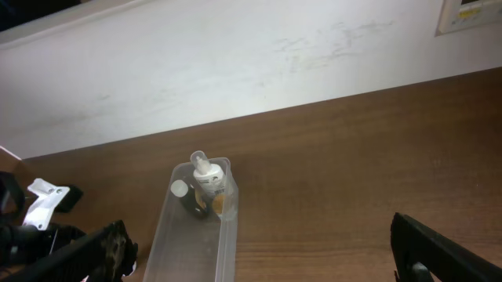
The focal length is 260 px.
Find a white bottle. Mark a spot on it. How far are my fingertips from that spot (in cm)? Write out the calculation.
Where the fingertips would meet: at (248, 233), depth ~ 9.5 cm
White bottle: at (208, 172), depth ~ 52.5 cm
Forward = object depth - fingertip depth = 52.5 - 9.5 = 43.0 cm
Right of the fingertips ~ -8.3 cm
Down from the fingertips ~ 3.2 cm
Straight-line distance = sqrt(forward**2 + right**2 + down**2) = sqrt(43.0**2 + (-8.3)**2 + 3.2**2) = 43.9 cm
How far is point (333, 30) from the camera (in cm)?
56.8
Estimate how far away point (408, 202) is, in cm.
47.4
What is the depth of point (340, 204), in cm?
50.7
